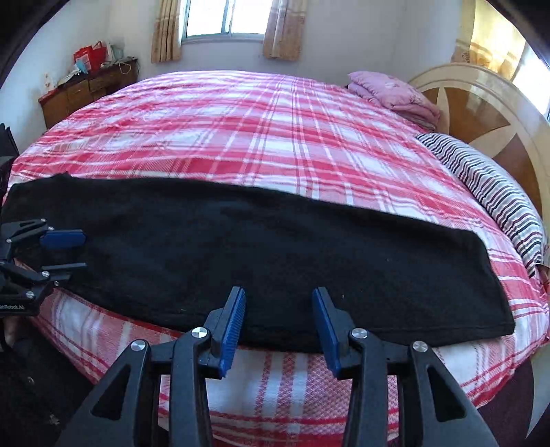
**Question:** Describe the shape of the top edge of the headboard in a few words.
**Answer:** Curved, like an arch

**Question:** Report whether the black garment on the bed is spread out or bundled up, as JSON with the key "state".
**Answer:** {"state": "spread out"}

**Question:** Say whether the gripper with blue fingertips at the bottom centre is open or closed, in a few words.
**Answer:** It is open

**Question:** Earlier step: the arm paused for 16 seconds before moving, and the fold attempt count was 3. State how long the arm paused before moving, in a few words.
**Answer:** 16 seconds

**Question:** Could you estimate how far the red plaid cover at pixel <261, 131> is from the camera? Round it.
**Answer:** About 37 cm

